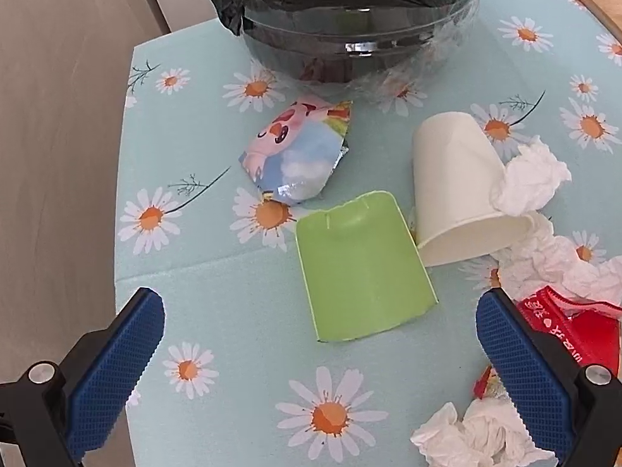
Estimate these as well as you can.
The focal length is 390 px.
(1) If the robot picked up the paper cup, which horizontal direction would it need to carry it to reach the cartoon wrapper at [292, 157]?
Solution: left
(2) The white tissue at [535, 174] doesn't move. Which way, right or left, does the cartoon wrapper need to travel in the image to reach it?
Solution: right
(3) Is the width of the cartoon wrapper shorter than 0.05 m?
Solution: no
